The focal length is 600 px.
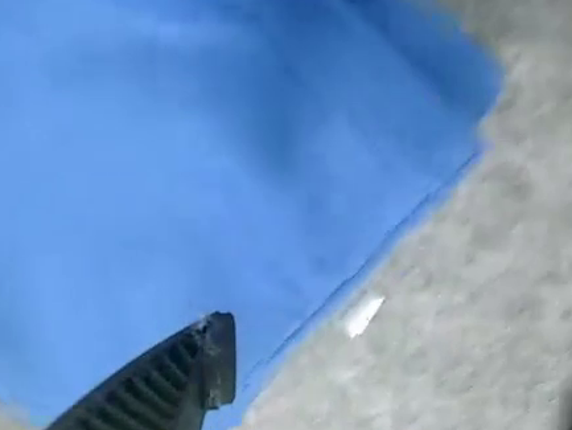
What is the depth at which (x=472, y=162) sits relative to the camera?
18.3 centimetres

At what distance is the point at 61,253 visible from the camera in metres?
0.202

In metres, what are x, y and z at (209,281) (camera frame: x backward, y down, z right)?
(-0.202, 0.023, -0.026)

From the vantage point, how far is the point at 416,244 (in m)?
0.195

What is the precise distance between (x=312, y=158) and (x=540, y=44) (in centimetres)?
7.0

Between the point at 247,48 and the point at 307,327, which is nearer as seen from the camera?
the point at 247,48

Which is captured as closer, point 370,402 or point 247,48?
point 247,48

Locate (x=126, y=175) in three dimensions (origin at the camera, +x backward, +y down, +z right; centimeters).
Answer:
(-18.9, -1.3, -5.1)

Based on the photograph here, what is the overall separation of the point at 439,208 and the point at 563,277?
0.048m

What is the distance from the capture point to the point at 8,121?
184 millimetres

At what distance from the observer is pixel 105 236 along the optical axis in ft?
0.650

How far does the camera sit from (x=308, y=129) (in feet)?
0.591

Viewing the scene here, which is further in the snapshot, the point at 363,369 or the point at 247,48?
the point at 363,369

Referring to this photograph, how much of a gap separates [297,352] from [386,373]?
1.30 inches

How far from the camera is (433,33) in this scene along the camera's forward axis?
16.8cm

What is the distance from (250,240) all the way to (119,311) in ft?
0.185

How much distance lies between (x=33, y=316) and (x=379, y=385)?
0.422ft

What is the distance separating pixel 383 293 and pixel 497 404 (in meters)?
0.063

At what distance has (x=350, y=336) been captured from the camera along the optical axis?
21.1 centimetres

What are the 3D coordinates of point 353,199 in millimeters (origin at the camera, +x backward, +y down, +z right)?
(-188, -5, 21)

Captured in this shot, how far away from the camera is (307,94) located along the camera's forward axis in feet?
0.578
